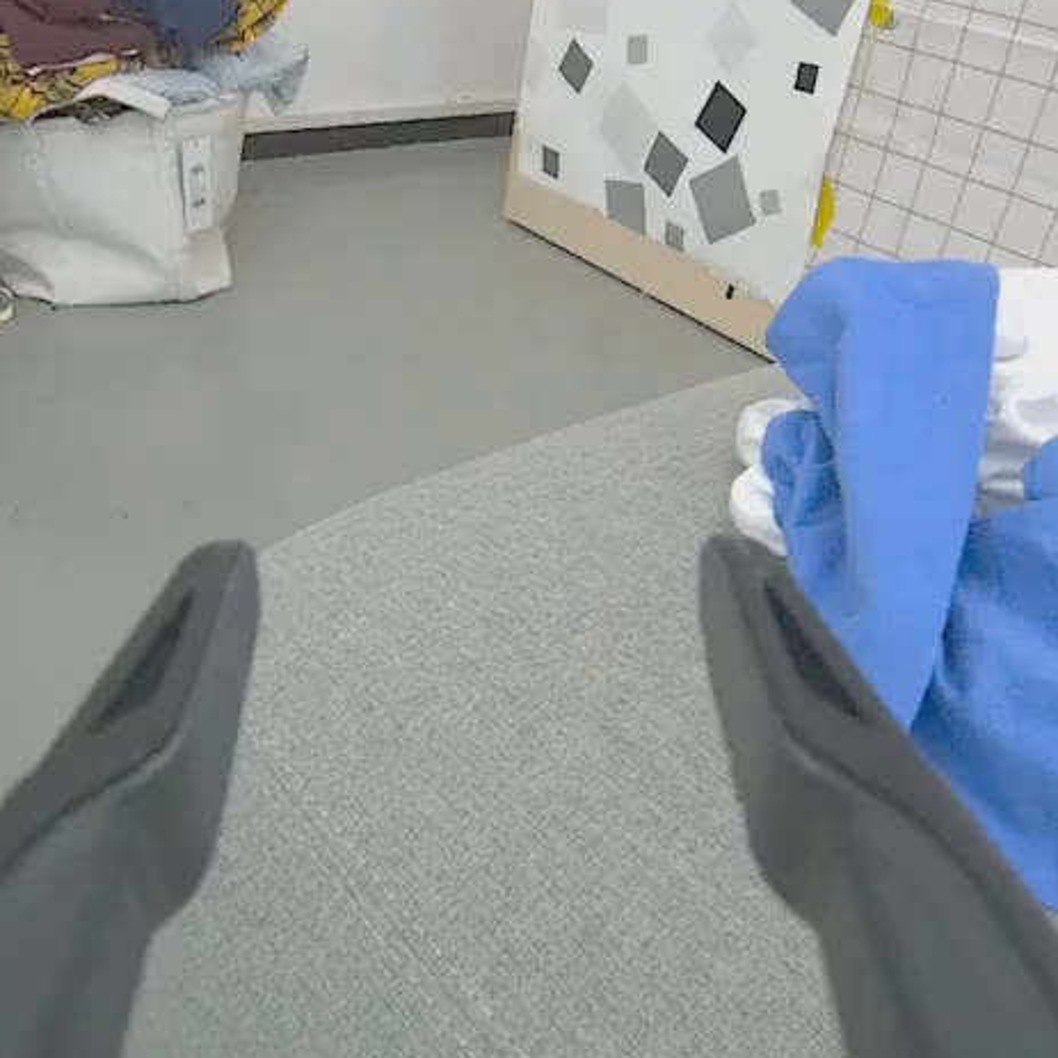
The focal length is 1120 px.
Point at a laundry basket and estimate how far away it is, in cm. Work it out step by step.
Location: (87, 197)
Edges: (95, 122), (116, 302)
Span in the image = sqrt((116 - 95)^2 + (302 - 122)^2) = 181 px
Actual span: about 21.7 cm
Depth = focal length * actual span / span in the image = 1120 * 21.7 / 181 = 134.3 cm
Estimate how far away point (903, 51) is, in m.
1.15
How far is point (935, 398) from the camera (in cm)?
33.3
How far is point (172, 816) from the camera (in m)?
0.08
